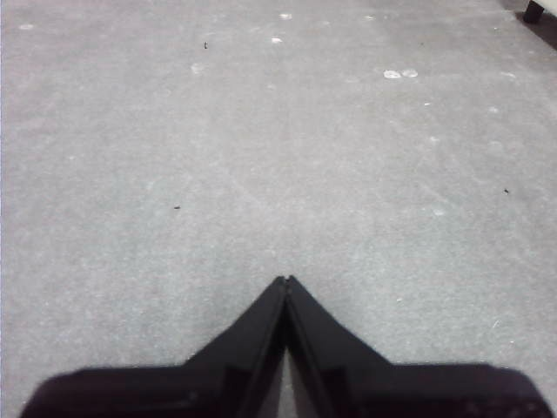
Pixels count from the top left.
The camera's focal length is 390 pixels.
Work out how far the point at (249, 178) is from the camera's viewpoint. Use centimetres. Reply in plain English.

From where the picture was taken, the point at (249, 178) is about 27.4 cm away.

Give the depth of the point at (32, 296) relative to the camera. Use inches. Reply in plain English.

The point at (32, 296) lies at roughly 8.1 in from the camera.

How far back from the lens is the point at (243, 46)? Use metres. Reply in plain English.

The range from the camera to the point at (243, 46) is 0.420 m.

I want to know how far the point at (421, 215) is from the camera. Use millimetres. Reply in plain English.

Along the camera's viewing axis, the point at (421, 215) is 251 mm out.

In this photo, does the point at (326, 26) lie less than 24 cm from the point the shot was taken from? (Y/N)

N

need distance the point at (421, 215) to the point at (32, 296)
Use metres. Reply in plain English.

In the real scene, the point at (421, 215) and the point at (32, 296) are separated by 0.226 m, point to point.

